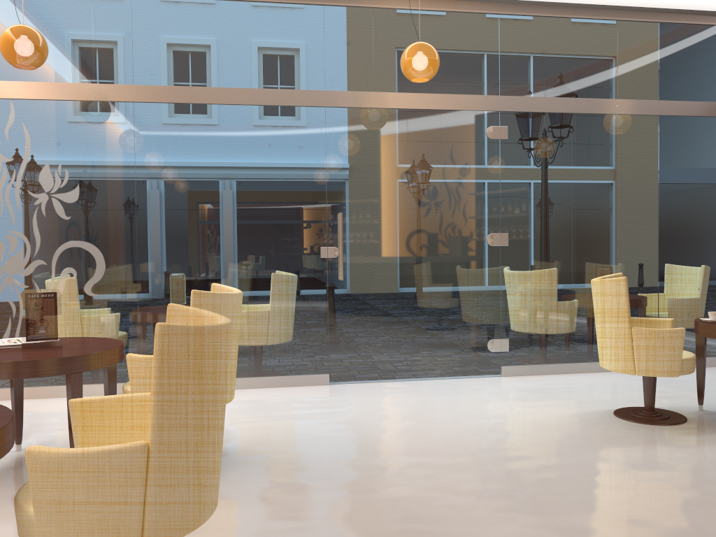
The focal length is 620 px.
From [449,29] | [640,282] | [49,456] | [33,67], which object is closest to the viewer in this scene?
[49,456]

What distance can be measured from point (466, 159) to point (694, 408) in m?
2.79

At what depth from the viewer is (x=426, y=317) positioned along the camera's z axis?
5741 mm

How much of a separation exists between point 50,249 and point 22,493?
3691 millimetres

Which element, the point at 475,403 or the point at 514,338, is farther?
the point at 514,338

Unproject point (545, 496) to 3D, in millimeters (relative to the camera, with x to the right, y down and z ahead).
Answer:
(916, 1115, 3038)

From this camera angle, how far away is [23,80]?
5.13m

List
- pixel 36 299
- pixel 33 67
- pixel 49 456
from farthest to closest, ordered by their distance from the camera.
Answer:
pixel 33 67 → pixel 36 299 → pixel 49 456

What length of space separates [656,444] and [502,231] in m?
2.53

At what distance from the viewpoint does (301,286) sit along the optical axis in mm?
5544

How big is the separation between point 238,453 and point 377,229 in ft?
8.43

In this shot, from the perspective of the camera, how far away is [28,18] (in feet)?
16.8

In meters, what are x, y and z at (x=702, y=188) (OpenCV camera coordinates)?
(3.42, -0.80, 6.16)

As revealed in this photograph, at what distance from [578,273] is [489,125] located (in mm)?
1657

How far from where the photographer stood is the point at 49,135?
17.0 ft

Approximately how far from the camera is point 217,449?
6.63 feet

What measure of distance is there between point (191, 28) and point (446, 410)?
383cm

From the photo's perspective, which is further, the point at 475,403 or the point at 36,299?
the point at 475,403

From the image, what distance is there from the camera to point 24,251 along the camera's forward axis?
517 centimetres

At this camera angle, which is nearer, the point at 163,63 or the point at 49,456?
the point at 49,456

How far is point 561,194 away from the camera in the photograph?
19.4 ft

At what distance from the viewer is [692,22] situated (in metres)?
6.08

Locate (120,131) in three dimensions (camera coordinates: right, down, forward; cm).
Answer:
(-202, -117, 527)
